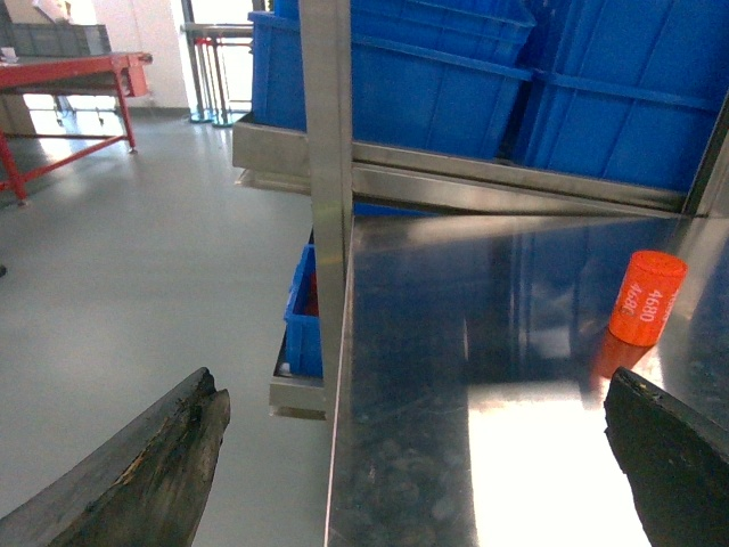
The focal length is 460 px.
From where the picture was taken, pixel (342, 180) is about 27.5 inches away.
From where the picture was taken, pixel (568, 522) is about 11.4 inches away.
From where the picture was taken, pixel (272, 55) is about 28.4 inches away.
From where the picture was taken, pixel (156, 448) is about 2.9 inches away.
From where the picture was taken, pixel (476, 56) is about 29.5 inches away.
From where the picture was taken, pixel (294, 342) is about 39.1 inches away.
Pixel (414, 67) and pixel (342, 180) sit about 9.2 inches from each other.
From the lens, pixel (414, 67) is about 29.6 inches away.
